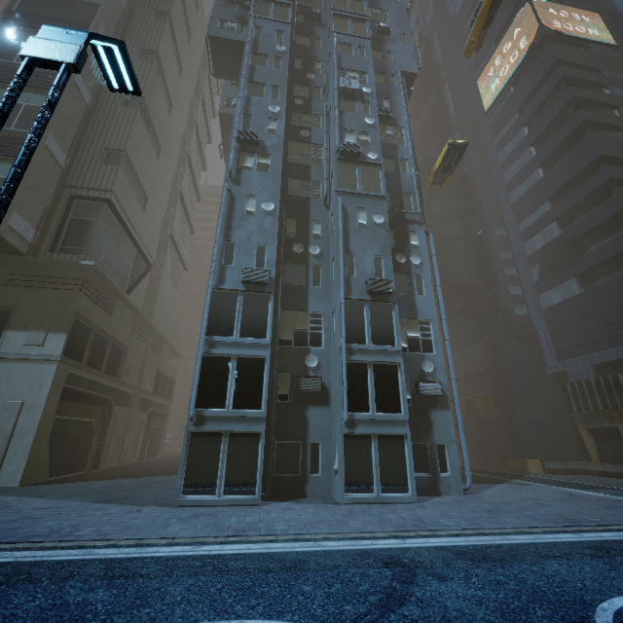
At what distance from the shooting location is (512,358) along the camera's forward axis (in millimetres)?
27312

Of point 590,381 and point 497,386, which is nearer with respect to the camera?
point 590,381

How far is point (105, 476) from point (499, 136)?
158 feet

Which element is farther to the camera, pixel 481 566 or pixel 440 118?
pixel 440 118

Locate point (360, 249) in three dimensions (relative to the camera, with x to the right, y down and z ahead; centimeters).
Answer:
(255, -321, 1619)

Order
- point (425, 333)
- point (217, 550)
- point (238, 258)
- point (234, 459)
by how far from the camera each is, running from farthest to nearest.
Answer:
point (425, 333)
point (238, 258)
point (234, 459)
point (217, 550)

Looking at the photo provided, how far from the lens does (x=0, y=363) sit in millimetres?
16500

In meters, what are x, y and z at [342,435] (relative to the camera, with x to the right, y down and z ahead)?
(1.24, 5.00, 12.55)

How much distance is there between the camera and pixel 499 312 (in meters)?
29.6

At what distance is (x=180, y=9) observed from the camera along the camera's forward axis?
32469 millimetres

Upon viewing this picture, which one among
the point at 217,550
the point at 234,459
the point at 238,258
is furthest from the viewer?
the point at 238,258

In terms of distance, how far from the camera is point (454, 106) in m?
39.9

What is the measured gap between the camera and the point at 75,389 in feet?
61.6

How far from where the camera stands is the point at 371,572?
5.89 meters

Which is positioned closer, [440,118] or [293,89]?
[293,89]

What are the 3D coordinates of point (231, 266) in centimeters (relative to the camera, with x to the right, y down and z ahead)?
(-379, -214, 1470)

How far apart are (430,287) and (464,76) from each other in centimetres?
4085

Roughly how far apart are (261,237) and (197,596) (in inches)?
530

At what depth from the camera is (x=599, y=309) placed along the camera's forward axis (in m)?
23.5

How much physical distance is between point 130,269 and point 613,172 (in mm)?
38838

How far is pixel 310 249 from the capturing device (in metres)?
17.4

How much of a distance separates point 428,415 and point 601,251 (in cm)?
2068

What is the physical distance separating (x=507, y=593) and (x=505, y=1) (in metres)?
54.2
